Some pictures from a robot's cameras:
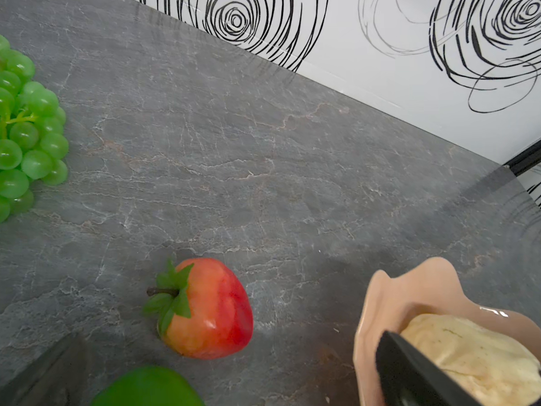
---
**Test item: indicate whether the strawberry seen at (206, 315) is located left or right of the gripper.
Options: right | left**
left

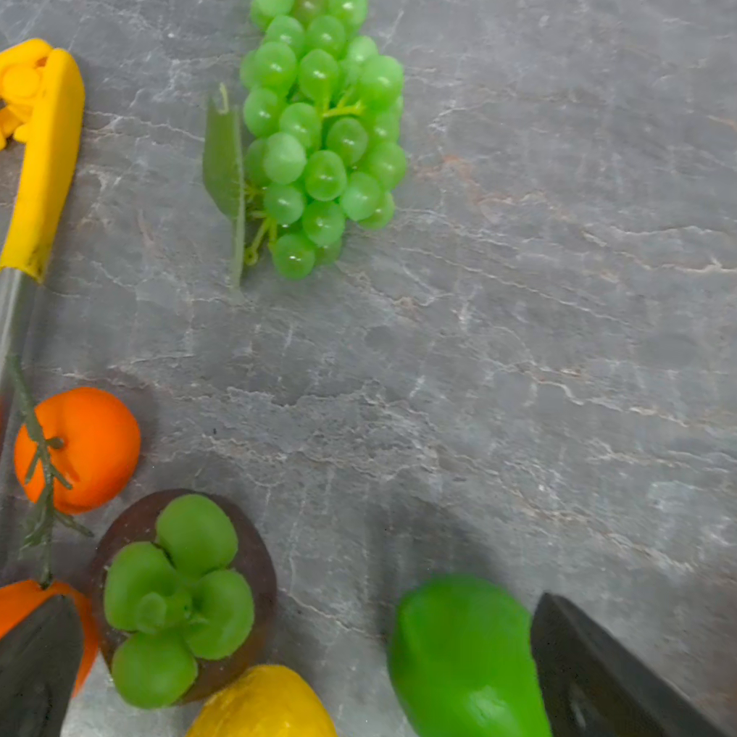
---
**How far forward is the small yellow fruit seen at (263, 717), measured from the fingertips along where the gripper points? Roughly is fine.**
2 cm.

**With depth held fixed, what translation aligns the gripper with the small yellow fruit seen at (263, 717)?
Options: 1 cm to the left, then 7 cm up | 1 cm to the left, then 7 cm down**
1 cm to the left, then 7 cm down

